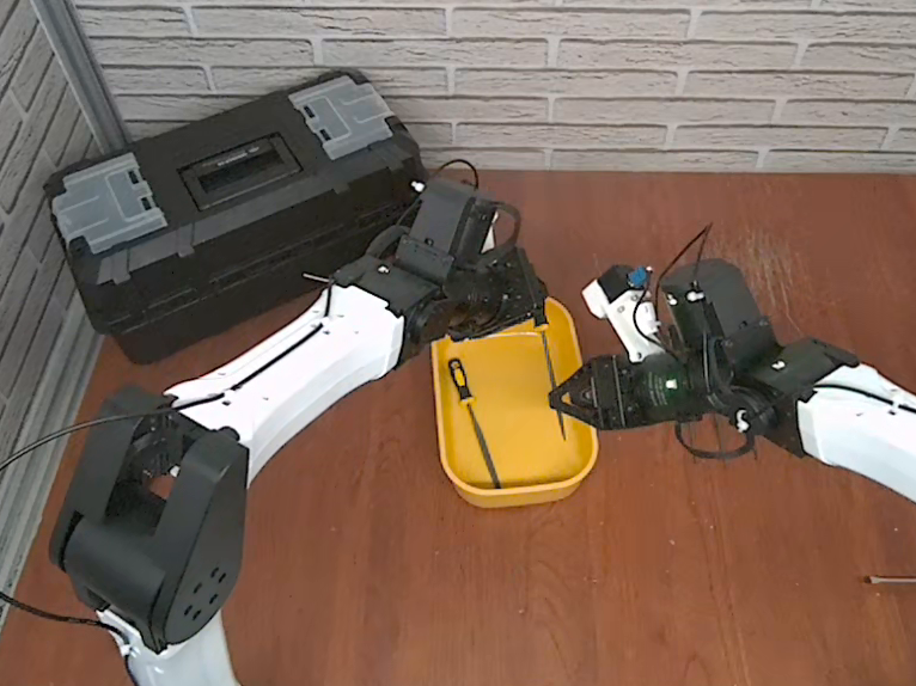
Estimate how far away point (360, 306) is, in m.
0.627
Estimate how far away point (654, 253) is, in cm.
114.5
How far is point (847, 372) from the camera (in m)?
0.622
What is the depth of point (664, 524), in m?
0.917
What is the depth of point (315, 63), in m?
1.137
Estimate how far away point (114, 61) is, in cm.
112.7
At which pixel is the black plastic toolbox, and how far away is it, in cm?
(168, 243), 92.9 cm
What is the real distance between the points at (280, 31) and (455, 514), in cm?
63.1
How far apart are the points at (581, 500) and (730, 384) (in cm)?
31.3
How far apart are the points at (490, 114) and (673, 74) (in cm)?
25.1
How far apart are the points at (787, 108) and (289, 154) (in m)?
0.669
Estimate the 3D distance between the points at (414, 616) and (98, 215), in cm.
53.9
